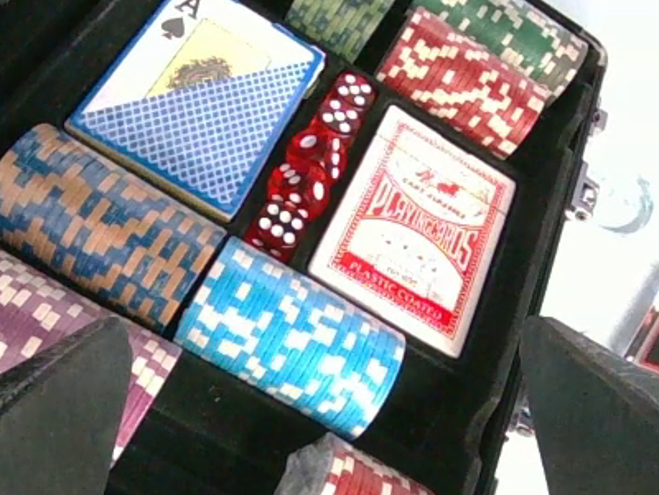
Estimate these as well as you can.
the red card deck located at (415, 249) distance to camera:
273 millimeters
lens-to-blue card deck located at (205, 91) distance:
264 millimeters
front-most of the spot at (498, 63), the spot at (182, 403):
the spot at (182, 403)
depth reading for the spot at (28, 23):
234 millimeters
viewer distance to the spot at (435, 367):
256 millimeters
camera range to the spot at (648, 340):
332 millimeters
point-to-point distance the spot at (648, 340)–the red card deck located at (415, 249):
138 millimeters
